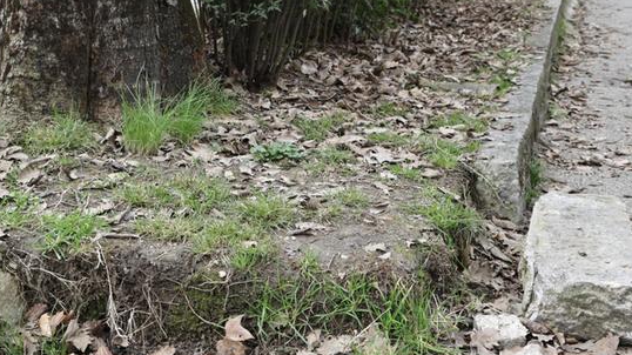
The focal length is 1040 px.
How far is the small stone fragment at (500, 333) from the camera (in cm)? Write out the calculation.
Endpoints: (473, 332), (528, 330)
Real size: about 17.0 cm
Size in pixels = sqrt((528 - 473)^2 + (332 - 330)^2) = 55 px
Depth = focal length * real size / size in pixels = 1040 * 17.0 / 55 = 321.5 cm
